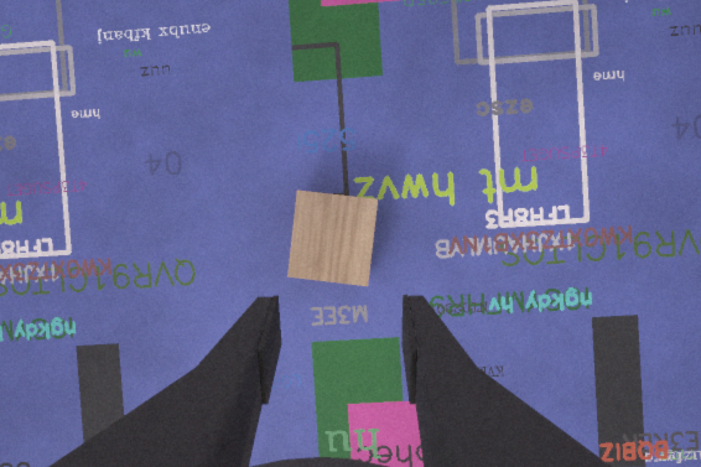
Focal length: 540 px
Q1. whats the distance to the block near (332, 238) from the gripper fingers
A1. 10.3 centimeters

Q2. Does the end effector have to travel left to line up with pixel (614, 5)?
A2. nope

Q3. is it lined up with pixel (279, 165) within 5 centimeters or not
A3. yep

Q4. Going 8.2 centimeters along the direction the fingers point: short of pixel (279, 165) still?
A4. yep

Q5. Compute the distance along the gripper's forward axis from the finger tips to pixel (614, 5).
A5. 17.1 centimeters

